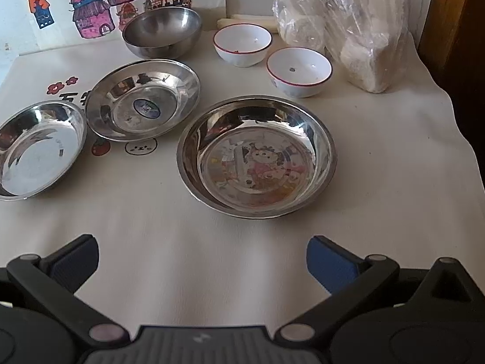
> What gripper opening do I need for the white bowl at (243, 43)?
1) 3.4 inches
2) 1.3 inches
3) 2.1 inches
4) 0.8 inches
1)
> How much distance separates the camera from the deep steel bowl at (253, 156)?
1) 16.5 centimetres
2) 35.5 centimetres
2)
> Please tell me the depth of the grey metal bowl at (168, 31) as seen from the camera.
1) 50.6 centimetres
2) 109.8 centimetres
1)
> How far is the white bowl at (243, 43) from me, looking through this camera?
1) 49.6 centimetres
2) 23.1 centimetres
1)
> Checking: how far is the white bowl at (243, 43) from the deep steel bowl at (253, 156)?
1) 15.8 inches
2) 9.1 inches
2)
